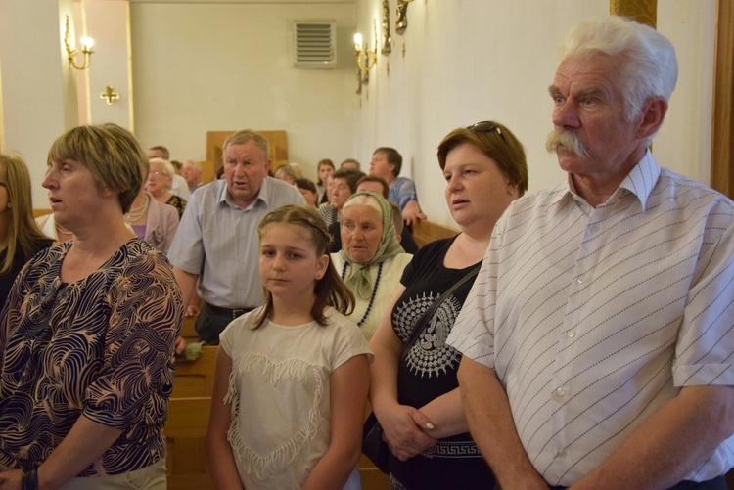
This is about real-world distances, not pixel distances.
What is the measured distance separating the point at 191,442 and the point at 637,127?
70.7 inches

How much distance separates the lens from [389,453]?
2141mm

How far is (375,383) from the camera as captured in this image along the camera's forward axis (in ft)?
6.93

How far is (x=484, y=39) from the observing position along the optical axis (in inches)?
166

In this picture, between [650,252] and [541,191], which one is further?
[541,191]

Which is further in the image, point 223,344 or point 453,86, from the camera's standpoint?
point 453,86

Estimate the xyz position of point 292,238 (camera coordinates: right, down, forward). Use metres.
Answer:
(-0.22, -0.02, 2.16)

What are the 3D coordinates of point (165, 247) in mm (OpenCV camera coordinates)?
(-1341, 20, 4930)

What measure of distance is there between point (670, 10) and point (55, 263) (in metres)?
1.81

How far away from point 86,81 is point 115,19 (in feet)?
3.99

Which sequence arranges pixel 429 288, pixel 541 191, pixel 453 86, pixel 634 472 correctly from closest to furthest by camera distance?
pixel 634 472, pixel 541 191, pixel 429 288, pixel 453 86

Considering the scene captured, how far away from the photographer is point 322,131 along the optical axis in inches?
526

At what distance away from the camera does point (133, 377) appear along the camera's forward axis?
5.74 ft

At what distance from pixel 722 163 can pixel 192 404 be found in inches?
70.0

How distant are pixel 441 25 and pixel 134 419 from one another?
4366 millimetres

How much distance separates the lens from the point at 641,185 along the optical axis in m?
1.46

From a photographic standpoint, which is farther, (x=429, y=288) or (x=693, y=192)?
(x=429, y=288)

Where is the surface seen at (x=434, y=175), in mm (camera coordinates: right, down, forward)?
(546, -566, 6023)

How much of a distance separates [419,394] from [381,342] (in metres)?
0.22

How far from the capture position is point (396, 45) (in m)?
8.08

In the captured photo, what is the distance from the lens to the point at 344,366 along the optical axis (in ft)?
6.67

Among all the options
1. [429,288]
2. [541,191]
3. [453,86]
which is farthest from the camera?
[453,86]

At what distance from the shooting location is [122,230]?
6.35ft
